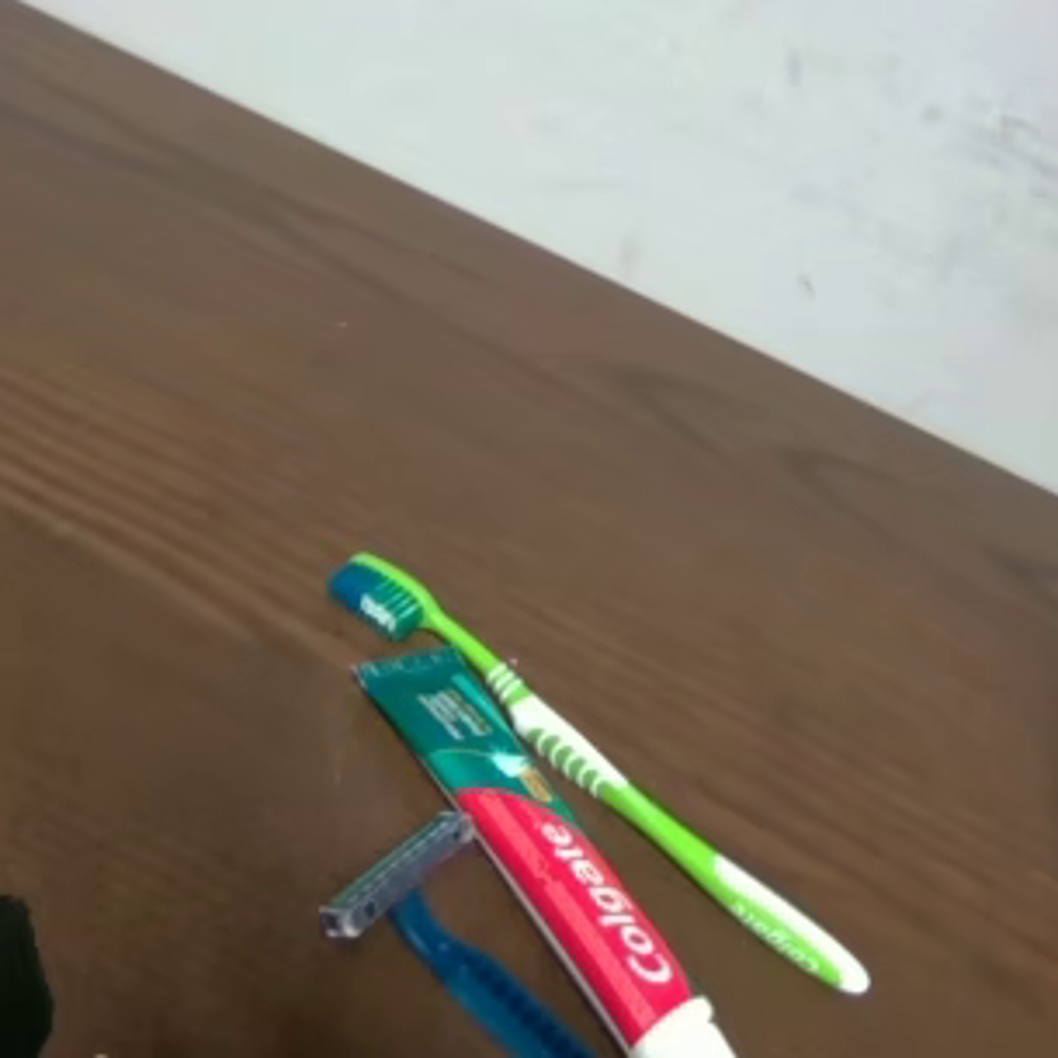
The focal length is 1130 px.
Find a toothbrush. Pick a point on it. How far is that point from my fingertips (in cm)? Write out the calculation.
Where the fingertips would meet: at (539, 947), depth ≈ 9.5 cm
Toothbrush: at (376, 584), depth ≈ 33.3 cm
Forward = object depth - fingertip depth = 33.3 - 9.5 = 23.8 cm
Right of the fingertips ≈ -5.1 cm
Down from the fingertips ≈ -2.3 cm
Distance = sqrt(forward^2 + right^2 + down^2) = sqrt(23.8^2 + (-5.1)^2 + (-2.3)^2) = 24.4 cm
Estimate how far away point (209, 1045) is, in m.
0.225
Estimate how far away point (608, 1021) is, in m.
0.251
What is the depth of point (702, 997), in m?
0.278
